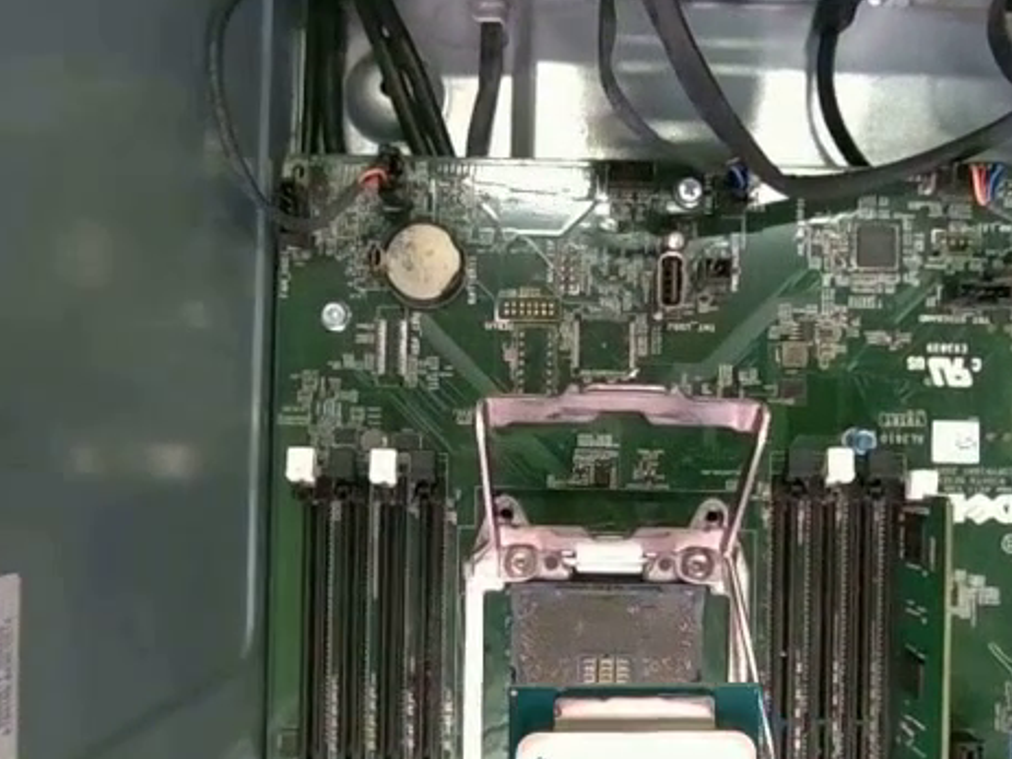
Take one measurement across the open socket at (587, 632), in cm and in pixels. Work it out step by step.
True size ≈ 5.8 cm
Edge pixels: (508, 634), (725, 630)
Size in the image = √((725 − 508)² + (634 − 630)²) = 217 px
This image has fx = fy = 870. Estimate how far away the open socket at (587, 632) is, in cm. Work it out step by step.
Depth = focal length × true size ÷ size in the image = 870 × 5.8 ÷ 217 = 23.3 cm
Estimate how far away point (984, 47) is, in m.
0.250
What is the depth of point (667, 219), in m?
0.235
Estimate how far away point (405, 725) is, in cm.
23.1
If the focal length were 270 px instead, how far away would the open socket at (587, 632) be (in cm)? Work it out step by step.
Depth = focal length × true size ÷ size in the image = 270 × 5.8 ÷ 217 = 7.2 cm
